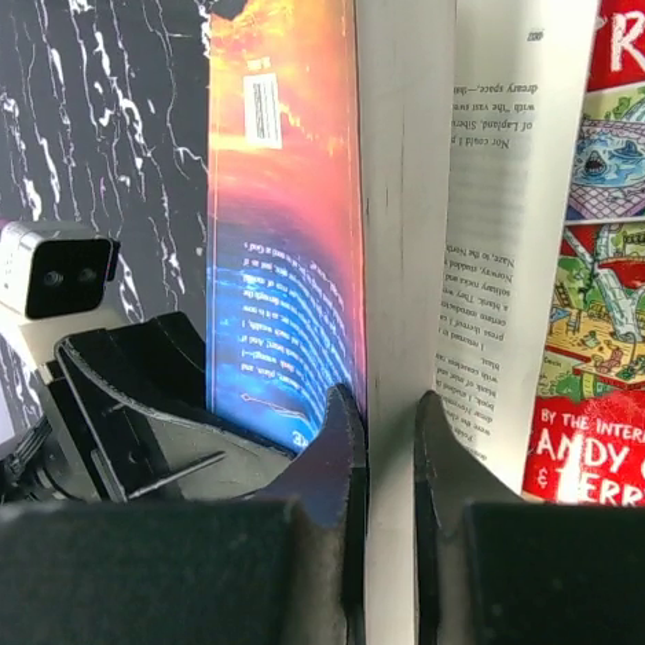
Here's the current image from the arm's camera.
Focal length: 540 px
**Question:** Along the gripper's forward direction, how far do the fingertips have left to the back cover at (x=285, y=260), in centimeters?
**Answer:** I'd say 4 centimeters.

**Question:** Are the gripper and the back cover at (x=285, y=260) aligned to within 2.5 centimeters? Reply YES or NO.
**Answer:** NO

